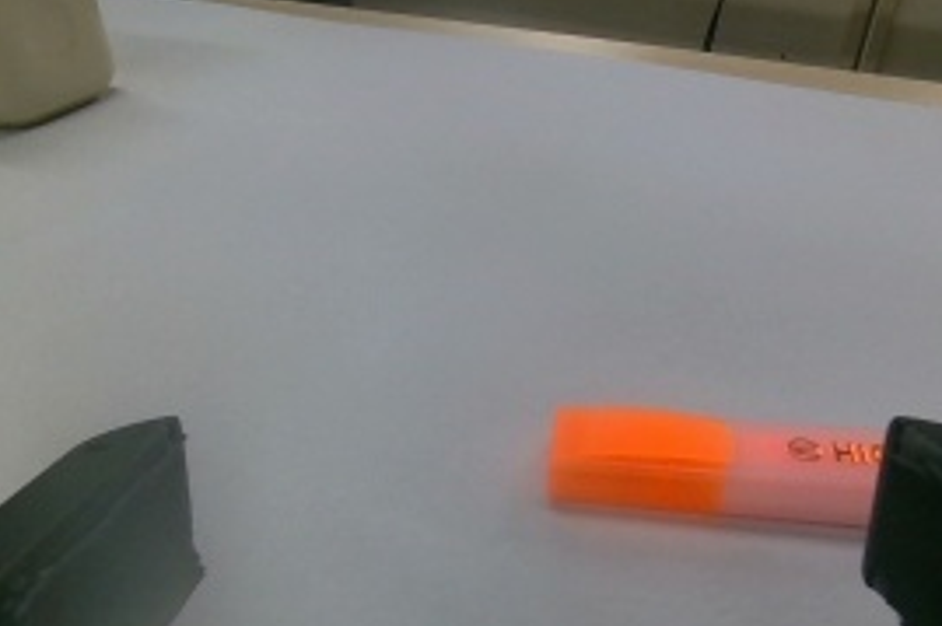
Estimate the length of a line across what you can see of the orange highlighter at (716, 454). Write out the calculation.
Physical size ~ 2.2 cm
Edges: (711, 514), (719, 420)
Size in the image = sqrt((719 - 711)**2 + (514 - 420)**2) = 94 px
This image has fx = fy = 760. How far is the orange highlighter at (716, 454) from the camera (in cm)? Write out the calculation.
Depth = focal length * physical size / size in the image = 760 * 2.2 / 94 = 17.8 cm
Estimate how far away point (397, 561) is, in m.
0.17
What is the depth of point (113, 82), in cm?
43.4
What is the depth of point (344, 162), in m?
0.33
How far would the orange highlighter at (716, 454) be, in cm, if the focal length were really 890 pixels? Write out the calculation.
Depth = focal length * physical size / size in the image = 890 * 2.2 / 94 = 20.8 cm
